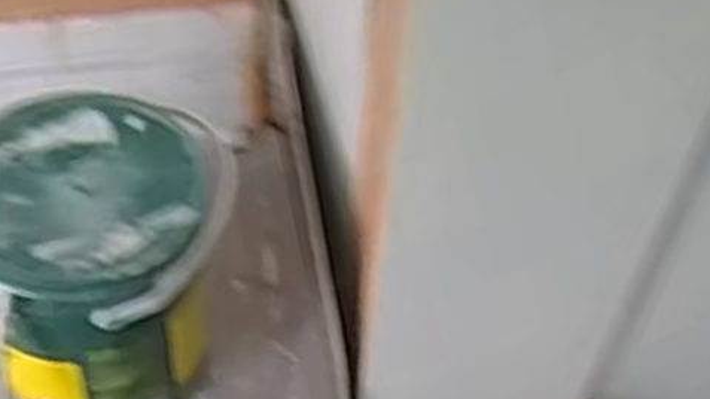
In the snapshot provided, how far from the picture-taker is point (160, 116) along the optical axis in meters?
0.761

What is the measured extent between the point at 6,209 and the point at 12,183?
21 millimetres

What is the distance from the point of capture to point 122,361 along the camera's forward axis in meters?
0.756

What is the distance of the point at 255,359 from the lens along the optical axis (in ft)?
2.869

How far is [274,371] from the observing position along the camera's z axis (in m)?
0.872

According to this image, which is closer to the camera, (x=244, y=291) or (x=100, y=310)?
(x=100, y=310)

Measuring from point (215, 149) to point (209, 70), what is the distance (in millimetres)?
224

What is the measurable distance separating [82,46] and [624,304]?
48.9cm

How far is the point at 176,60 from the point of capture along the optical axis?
94.0 centimetres

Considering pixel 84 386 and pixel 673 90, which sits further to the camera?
pixel 84 386

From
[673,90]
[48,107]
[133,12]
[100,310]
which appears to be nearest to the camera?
[673,90]

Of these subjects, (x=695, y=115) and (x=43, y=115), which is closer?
(x=695, y=115)

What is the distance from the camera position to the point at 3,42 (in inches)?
35.41

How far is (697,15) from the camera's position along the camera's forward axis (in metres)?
0.561

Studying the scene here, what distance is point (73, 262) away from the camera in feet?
2.226

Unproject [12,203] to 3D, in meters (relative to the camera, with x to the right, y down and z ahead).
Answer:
(-0.222, 0.002, 0.701)

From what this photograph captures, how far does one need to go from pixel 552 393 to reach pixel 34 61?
51.1cm

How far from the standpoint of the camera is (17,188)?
2.327 ft

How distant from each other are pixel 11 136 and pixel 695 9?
1.497ft

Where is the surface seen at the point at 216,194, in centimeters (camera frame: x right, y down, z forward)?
(-9.4, -0.4, 73.5)

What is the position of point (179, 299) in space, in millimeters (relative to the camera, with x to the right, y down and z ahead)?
(-119, 68, 734)

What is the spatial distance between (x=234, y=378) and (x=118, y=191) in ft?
0.727

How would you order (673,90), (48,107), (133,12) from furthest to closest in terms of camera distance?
(133,12)
(48,107)
(673,90)
